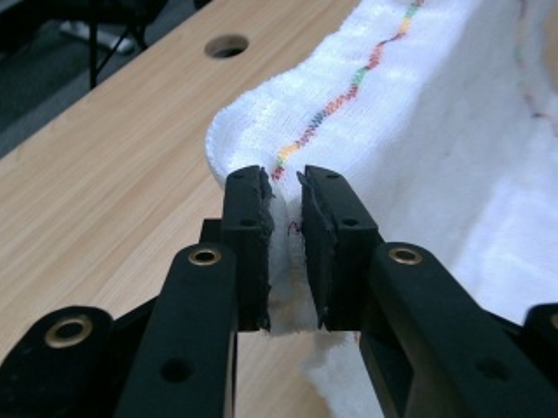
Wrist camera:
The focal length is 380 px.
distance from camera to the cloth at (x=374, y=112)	15.0 cm
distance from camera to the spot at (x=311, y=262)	10.0 cm
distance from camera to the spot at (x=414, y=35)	18.1 cm
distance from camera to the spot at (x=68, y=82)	153.5 cm
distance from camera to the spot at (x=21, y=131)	137.0 cm
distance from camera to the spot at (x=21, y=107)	146.1 cm
